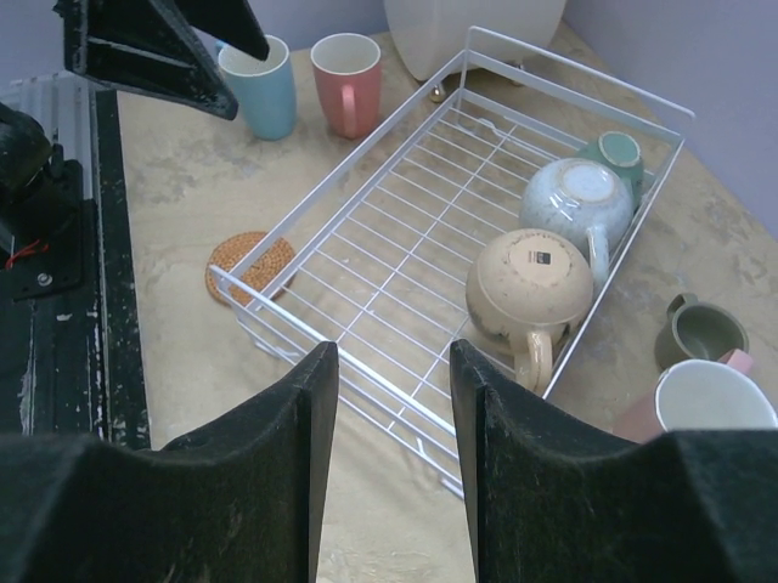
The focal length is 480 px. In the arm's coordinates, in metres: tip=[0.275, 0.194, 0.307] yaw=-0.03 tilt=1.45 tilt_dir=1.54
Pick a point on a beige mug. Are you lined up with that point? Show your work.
Beige mug: pixel (530, 282)
Spot straight below the gripper: (399, 503)
Gap right in the image ≈ 0.099 m
Gap up in the image ≈ 0.132 m
Image right, in the arm's axes = (cos(yaw), sin(yaw)) = (cos(-0.03), sin(-0.03)) = (1.000, -0.030)
Image up, in the arm's axes = (-sin(yaw), cos(yaw)) = (0.030, 1.000)
Move = gap right × image right + gap up × image up = 0.099 × (1.000, -0.030) + 0.132 × (0.030, 1.000) = (0.103, 0.129) m
Target = tip + move = (0.275, 0.194) + (0.103, 0.129) = (0.378, 0.323) m
Distance to move = √(0.103² + 0.129²) = 0.165 m
Lined up (within 0.02 m)? 0.165 ≥ 0.02, so no
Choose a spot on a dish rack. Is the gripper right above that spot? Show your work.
Dish rack: pixel (371, 284)
Spot straight below the gripper: (399, 503)
Gap right in the image ≈ -0.029 m
Gap up in the image ≈ 0.218 m
Image right, in the arm's axes = (cos(yaw), sin(yaw)) = (cos(-0.03), sin(-0.03)) = (1.000, -0.030)
Image up, in the arm's axes = (-sin(yaw), cos(yaw)) = (0.030, 1.000)
Move = gap right × image right + gap up × image up = -0.029 × (1.000, -0.030) + 0.218 × (0.030, 1.000) = (-0.022, 0.219) m
Target = tip + move = (0.275, 0.194) + (-0.022, 0.219) = (0.253, 0.413) m
Distance to move = √((-0.022)² + 0.219²) = 0.220 m
Lined up (within 0.02 m)? 0.220 ≥ 0.02, so no
